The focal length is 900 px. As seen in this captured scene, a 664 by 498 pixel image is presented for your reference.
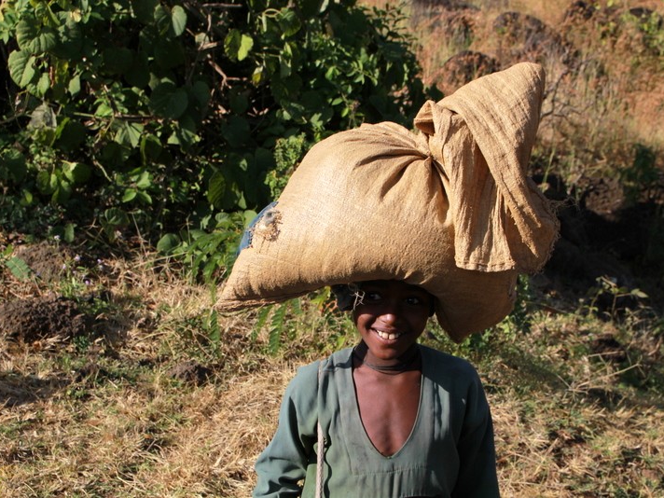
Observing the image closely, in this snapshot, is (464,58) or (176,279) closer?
(176,279)

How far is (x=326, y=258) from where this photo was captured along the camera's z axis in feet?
6.05

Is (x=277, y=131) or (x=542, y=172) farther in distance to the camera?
(x=542, y=172)

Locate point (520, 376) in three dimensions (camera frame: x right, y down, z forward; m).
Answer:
(0.83, 0.56, 3.92)

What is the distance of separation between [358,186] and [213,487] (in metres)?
1.60

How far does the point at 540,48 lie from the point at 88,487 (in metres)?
5.79

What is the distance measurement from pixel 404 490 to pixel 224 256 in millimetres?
2103

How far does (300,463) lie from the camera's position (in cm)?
202

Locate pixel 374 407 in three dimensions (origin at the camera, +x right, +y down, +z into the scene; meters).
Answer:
(0.09, 0.34, 1.94)

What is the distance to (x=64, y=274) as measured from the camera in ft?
13.7

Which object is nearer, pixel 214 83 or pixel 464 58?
pixel 214 83

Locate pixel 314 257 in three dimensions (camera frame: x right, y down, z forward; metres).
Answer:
(-0.04, 0.02, 1.86)

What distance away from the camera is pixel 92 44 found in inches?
163

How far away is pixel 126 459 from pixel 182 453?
0.19 meters

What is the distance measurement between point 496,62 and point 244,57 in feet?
11.4

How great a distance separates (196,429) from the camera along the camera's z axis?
333 centimetres

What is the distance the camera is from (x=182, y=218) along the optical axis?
452cm

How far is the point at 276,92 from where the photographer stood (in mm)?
4310

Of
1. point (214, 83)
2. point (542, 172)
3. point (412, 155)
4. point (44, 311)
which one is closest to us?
point (412, 155)

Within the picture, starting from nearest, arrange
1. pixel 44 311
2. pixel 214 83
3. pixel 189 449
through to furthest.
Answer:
pixel 189 449
pixel 44 311
pixel 214 83

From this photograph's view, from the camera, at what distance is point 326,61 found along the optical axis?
434cm

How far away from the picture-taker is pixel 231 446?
3.21 metres

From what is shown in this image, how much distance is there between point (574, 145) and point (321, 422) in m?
4.96
